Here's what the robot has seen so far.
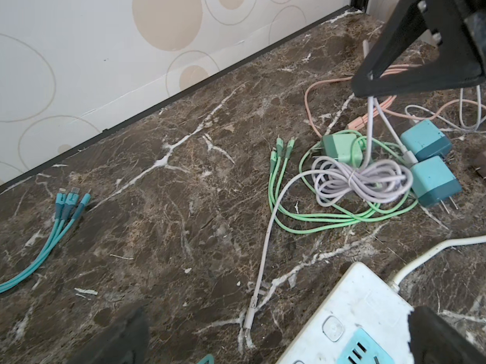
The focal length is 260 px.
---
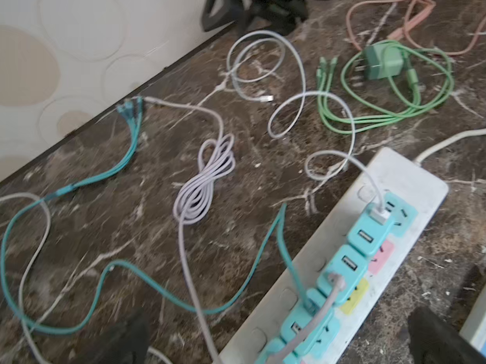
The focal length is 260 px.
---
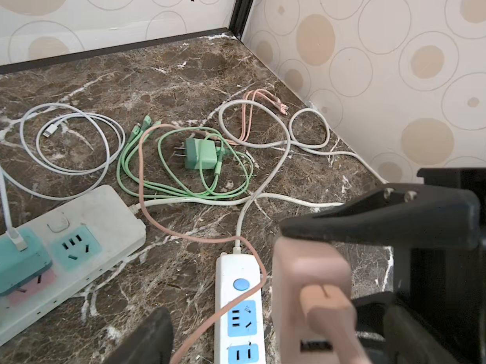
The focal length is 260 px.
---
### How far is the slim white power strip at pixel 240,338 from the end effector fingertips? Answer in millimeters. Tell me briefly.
Something like 229 mm.

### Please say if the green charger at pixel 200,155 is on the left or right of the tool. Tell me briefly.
Hmm, left.

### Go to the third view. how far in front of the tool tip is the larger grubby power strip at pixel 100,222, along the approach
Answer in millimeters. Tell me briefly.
It's 178 mm.

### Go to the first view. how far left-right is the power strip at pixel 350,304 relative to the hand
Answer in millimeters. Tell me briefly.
About 64 mm to the right.

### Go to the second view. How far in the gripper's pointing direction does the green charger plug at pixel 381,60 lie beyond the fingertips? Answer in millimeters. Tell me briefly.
320 mm or so.

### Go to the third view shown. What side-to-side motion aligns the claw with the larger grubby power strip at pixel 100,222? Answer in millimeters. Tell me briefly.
Best guess: 194 mm to the left.

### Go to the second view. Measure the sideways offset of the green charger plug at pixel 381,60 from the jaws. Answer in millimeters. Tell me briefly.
Close to 143 mm to the right.

